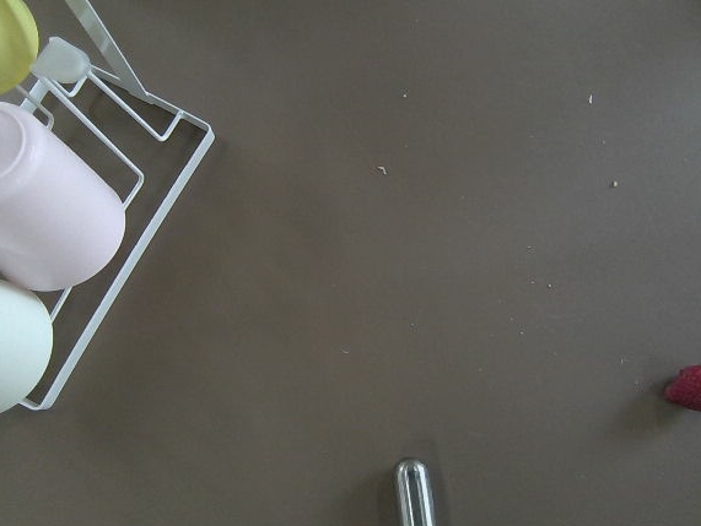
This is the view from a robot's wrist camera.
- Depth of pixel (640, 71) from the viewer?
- Roughly 0.459 m.
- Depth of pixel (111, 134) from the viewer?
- Roughly 0.428 m.
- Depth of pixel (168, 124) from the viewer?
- Roughly 0.430 m.
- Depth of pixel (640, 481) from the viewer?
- Roughly 0.391 m.
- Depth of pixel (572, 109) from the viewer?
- Roughly 0.449 m.
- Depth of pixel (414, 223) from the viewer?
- Roughly 0.423 m.
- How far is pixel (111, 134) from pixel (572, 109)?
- Roughly 0.355 m.
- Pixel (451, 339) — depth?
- Roughly 0.406 m.
